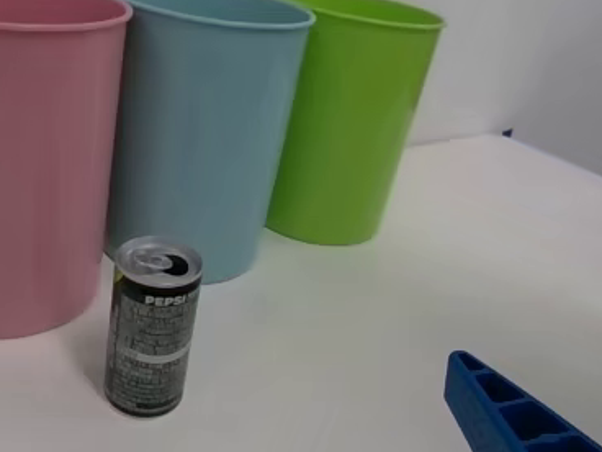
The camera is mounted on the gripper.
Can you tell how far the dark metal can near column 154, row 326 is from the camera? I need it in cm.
37.1
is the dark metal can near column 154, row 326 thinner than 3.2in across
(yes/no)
yes
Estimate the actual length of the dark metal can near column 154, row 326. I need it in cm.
11.1
